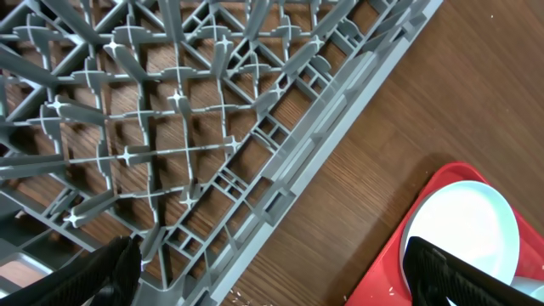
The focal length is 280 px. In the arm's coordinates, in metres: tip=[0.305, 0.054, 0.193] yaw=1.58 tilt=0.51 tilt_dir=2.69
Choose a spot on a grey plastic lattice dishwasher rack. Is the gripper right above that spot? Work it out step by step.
Grey plastic lattice dishwasher rack: at (44, 21)
Spot straight below the gripper: (224, 186)
Offset right in the image ≈ -0.158 m
Offset up in the image ≈ 0.149 m
Image right, in the arm's axes = (cos(yaw), sin(yaw)) = (cos(1.58), sin(1.58)) = (-0.009, 1.000)
Image up, in the arm's axes = (-sin(yaw), cos(yaw)) = (-1.000, -0.009)
Move = offset right × image right + offset up × image up = -0.158 × (-0.009, 1.000) + 0.149 × (-1.000, -0.009) = (-0.148, -0.159) m
New position = tip + move = (0.305, 0.054) + (-0.148, -0.159) = (0.157, -0.105) m
Distance to move = √((-0.148)² + (-0.159)²) = 0.217 m
Lined up (within 0.02 m)? 0.217 ≥ 0.02, so no
